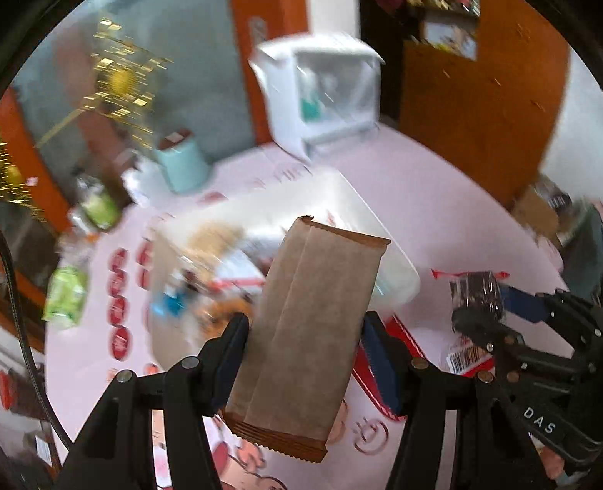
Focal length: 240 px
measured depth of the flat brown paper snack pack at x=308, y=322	10.8 centimetres.
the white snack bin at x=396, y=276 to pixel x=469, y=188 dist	39.0 centimetres.
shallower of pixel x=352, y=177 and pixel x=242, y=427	Pixel x=242, y=427.
